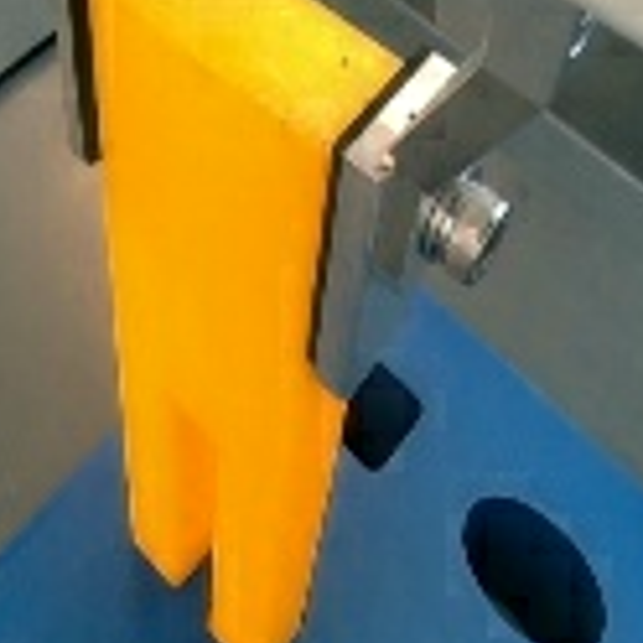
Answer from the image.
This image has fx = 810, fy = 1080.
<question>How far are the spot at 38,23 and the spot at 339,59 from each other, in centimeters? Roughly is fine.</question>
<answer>33 cm</answer>
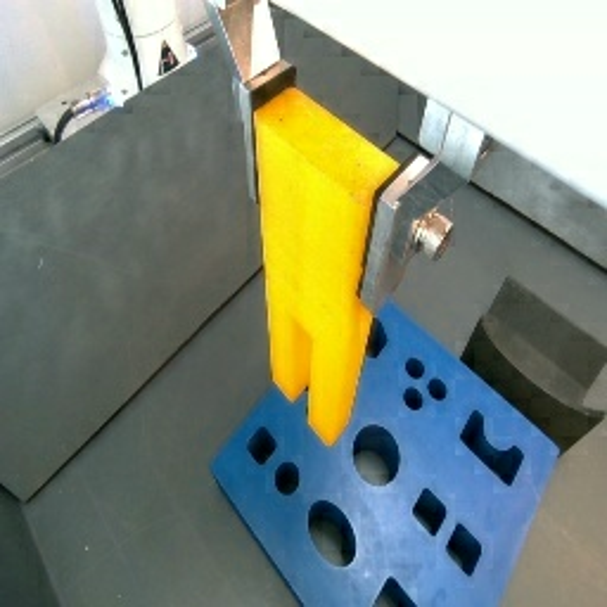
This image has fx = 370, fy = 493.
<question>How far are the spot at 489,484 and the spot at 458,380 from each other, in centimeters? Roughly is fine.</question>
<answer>8 cm</answer>
